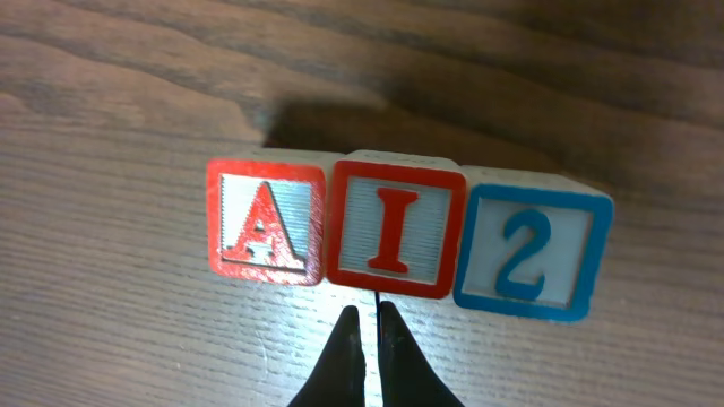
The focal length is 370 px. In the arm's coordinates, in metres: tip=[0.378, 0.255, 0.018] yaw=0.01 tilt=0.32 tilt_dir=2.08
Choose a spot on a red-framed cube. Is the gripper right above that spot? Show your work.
Red-framed cube: at (398, 192)
Spot straight below the gripper: (370, 296)
Offset right in the picture ≈ 0.009 m
Offset up in the picture ≈ 0.038 m
Picture right, in the arm's axes = (cos(yaw), sin(yaw)) = (cos(0.01), sin(0.01)) = (1.000, 0.010)
Picture up, in the arm's axes = (-sin(yaw), cos(yaw)) = (-0.010, 1.000)
Move = offset right × picture right + offset up × picture up = 0.009 × (1.000, 0.010) + 0.038 × (-0.010, 1.000) = (0.009, 0.038) m
Target = tip + move = (0.378, 0.255) + (0.009, 0.038) = (0.387, 0.293) m
Distance to move = √(0.009² + 0.038²) = 0.039 m
Lined up (within 0.02 m)? 0.039 ≥ 0.02, so no
